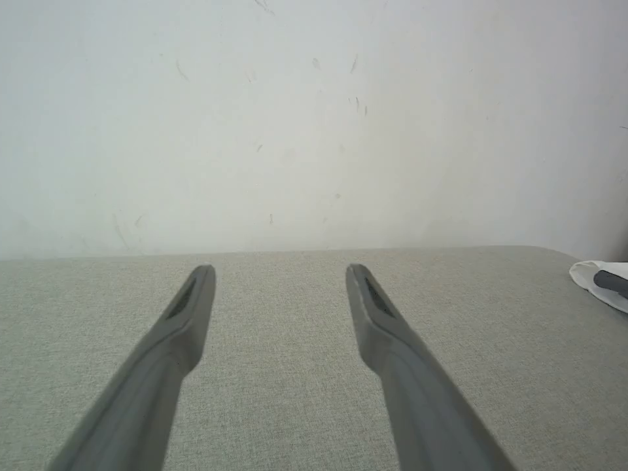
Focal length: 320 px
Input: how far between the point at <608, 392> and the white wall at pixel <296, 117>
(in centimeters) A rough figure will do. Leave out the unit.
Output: 50
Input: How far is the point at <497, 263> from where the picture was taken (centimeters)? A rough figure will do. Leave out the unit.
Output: 50
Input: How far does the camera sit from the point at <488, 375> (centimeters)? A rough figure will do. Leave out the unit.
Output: 28
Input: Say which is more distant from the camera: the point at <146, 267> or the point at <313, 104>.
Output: point at <313, 104>
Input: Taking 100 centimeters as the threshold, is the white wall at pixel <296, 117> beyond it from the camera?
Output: nope
